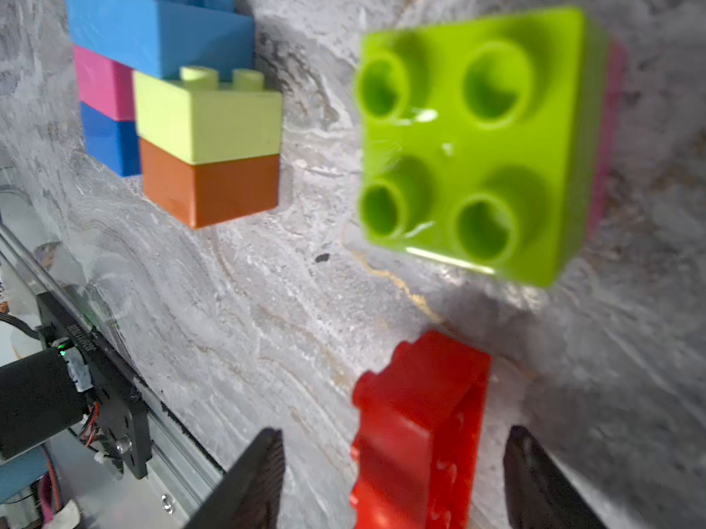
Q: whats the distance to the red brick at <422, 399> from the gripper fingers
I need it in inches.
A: I'd put it at 0.7 inches.
